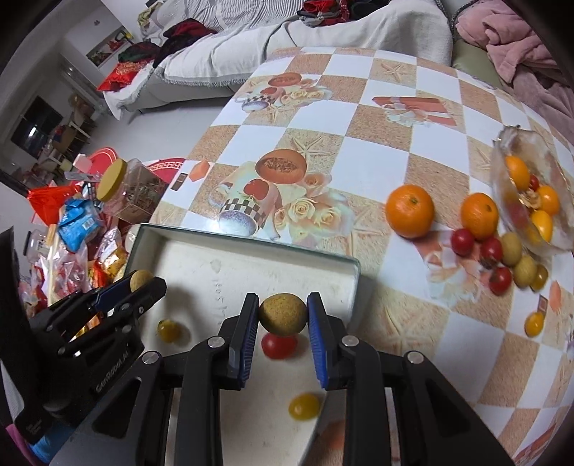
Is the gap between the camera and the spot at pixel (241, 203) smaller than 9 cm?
no
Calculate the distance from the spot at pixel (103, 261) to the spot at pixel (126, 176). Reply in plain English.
The real-world distance between the spot at pixel (103, 261) and the spot at pixel (126, 176) is approximately 22.2 cm.
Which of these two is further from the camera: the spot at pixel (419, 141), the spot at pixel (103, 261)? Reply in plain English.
Given the spot at pixel (419, 141) and the spot at pixel (103, 261), the farther one from the lens is the spot at pixel (103, 261).
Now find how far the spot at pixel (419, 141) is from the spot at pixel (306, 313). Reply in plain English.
Measured in 3D, the distance from the spot at pixel (306, 313) to the spot at pixel (419, 141) is 19.5 cm.
